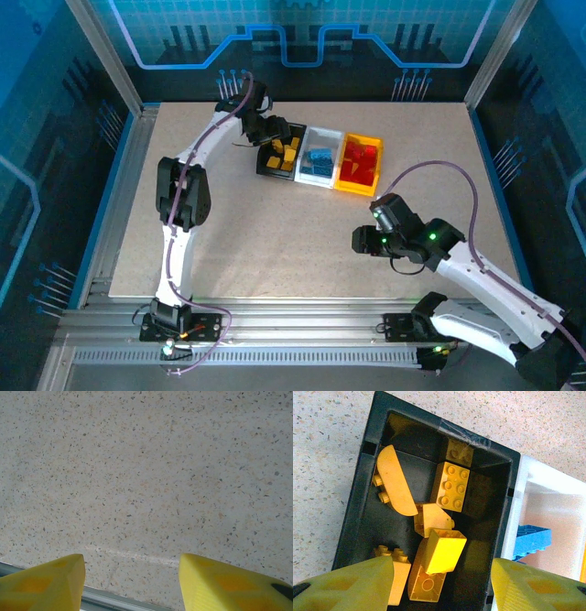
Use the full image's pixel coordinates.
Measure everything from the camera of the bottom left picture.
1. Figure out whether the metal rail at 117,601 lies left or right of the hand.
left
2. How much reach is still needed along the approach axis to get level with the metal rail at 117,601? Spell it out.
ninety-one millimetres
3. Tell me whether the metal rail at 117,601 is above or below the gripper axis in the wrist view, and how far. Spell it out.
one hundred fifty-nine millimetres down
